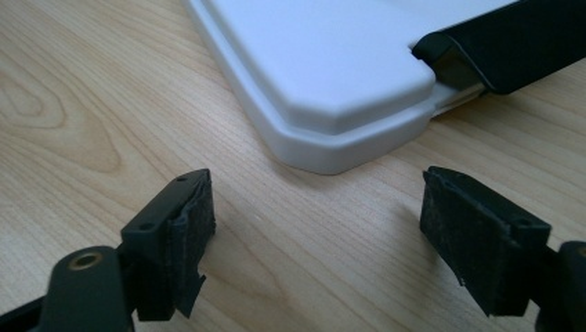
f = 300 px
nearest to cam (the spot at (x=303, y=53)|the spot at (x=205, y=80)): The spot at (x=303, y=53)
the spot at (x=111, y=43) rearward offset from the spot at (x=357, y=241): 0.05 m
dist the spot at (x=303, y=53) to the spot at (x=205, y=80): 0.06 m
